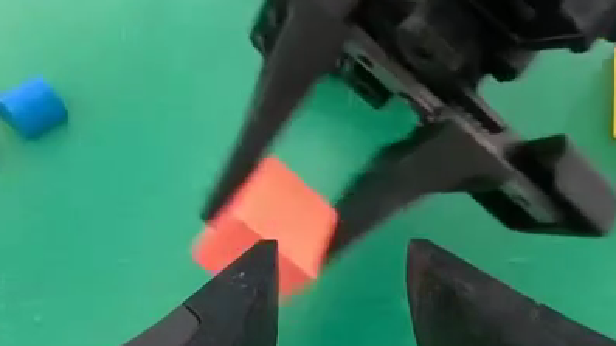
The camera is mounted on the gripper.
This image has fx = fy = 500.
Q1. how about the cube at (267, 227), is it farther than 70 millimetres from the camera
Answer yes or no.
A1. yes

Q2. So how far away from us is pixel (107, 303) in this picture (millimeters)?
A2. Around 252 millimetres.

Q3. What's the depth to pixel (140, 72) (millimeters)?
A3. Estimated at 365 millimetres.

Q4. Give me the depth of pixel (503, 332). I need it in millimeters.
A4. 67 millimetres.

